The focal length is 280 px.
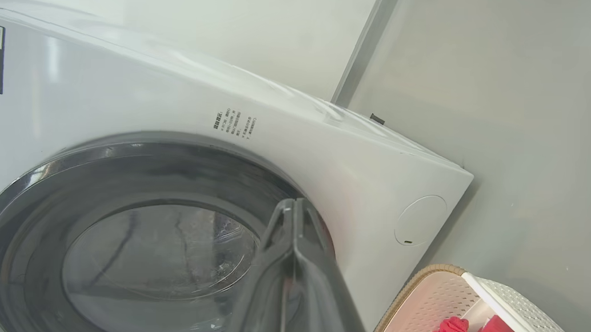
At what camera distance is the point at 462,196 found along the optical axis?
0.52 meters

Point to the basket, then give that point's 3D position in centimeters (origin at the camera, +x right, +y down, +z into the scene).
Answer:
(534,315), at (28.2, 17.5, 29.2)

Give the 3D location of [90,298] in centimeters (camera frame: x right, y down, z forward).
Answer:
(-32.7, 20.9, 42.5)

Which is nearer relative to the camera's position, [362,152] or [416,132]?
[362,152]

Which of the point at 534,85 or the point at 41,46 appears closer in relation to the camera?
the point at 41,46

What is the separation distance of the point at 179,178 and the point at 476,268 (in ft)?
1.64

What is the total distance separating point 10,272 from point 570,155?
2.570 feet

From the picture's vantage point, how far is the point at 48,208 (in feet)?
1.11

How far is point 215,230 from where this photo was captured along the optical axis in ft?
1.50

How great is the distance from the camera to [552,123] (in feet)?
1.39

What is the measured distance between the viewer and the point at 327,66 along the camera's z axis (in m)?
0.98

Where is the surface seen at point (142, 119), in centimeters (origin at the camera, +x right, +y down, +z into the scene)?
(-18.3, -5.5, 35.0)

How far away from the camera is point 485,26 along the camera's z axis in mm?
617

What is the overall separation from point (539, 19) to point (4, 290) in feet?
3.08

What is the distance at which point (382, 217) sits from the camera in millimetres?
487

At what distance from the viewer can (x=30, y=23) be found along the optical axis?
0.30 metres

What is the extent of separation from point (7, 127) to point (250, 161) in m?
0.27

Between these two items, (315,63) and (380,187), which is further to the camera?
(315,63)
